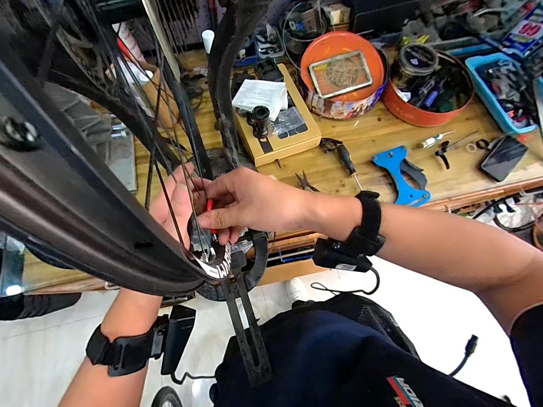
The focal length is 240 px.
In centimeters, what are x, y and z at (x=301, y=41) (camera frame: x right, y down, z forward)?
(10.7, -56.6, 82.5)

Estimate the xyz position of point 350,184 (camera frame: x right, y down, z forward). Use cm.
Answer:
(24.7, -5.8, 73.8)

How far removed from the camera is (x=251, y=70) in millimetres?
791

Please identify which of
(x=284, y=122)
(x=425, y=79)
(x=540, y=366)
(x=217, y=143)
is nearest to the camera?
(x=540, y=366)

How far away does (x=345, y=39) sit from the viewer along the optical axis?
77.4 centimetres

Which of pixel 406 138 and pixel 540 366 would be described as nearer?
pixel 540 366

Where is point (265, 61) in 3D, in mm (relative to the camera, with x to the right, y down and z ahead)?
(-19, -474, 790)

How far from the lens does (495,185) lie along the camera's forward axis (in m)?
0.74

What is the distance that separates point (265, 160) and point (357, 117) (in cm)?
37.1

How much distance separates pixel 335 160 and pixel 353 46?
0.39 m

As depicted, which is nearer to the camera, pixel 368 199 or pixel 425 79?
pixel 368 199

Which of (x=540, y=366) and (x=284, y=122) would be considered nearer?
(x=540, y=366)

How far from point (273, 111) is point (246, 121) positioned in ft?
0.33

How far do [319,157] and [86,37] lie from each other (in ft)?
2.12

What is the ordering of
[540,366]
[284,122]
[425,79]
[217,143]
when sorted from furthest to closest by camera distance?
[425,79] → [284,122] → [217,143] → [540,366]

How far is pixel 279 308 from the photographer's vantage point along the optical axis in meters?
1.36

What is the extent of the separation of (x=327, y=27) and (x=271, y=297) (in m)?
1.30

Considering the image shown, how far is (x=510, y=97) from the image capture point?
31.80 inches

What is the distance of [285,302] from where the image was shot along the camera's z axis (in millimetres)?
1354

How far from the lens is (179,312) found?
11.15 inches

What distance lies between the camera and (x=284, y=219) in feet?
0.81

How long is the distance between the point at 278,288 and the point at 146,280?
134.7cm

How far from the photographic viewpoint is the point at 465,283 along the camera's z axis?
0.26 metres
